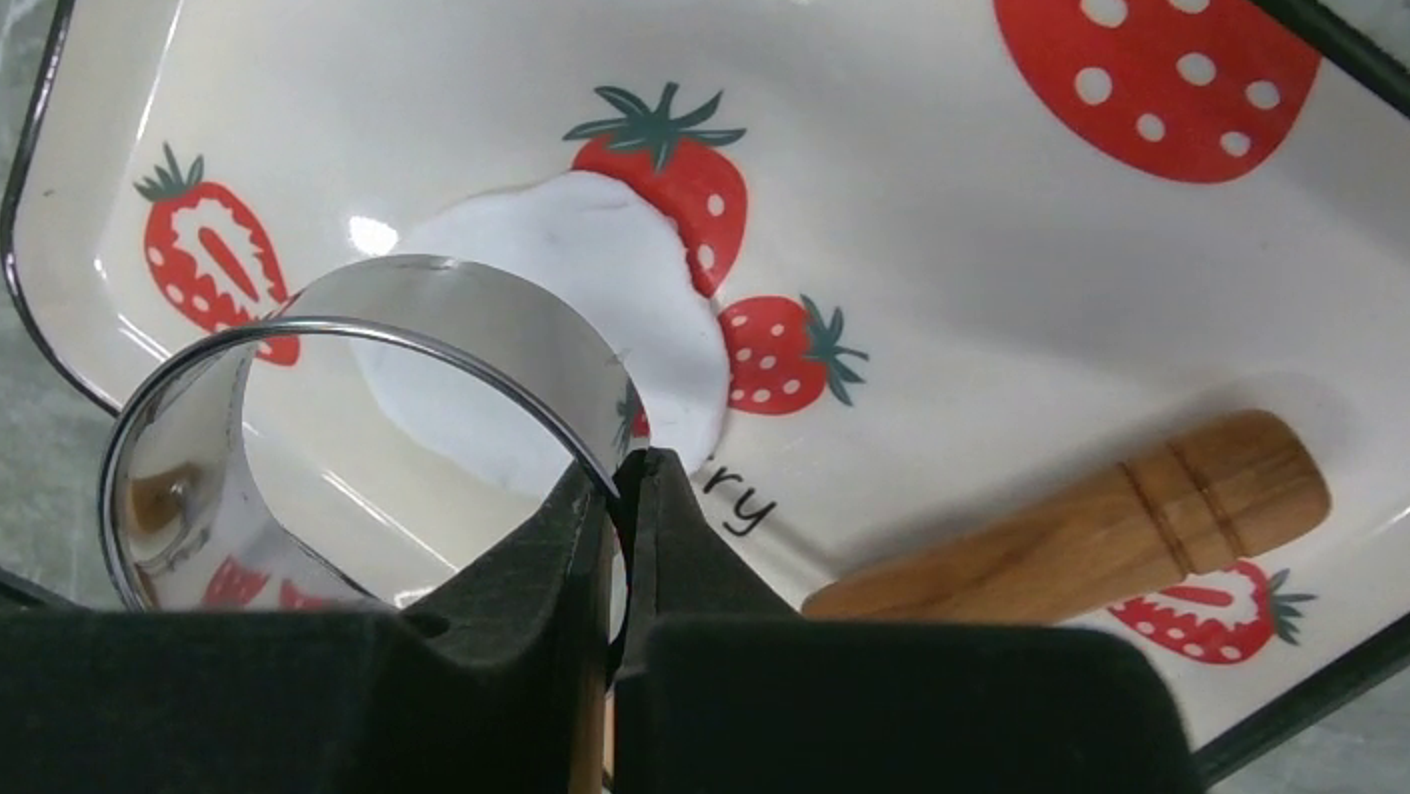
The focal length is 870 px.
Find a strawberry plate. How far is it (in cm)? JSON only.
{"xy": [1077, 207], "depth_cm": 19.1}
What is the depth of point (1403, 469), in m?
0.192
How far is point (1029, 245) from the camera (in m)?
0.196
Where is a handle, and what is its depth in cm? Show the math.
Location: (1219, 497)
Opposite edges: (1045, 501), (1091, 609)
Size in the image = sqrt((1091 - 1045)^2 + (609 - 501)^2) = 117 px
Physical size: about 2.5 cm
Distance from the camera = focal length * physical size / size in the image = 870 * 2.5 / 117 = 18.6 cm
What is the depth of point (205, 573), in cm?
15.3
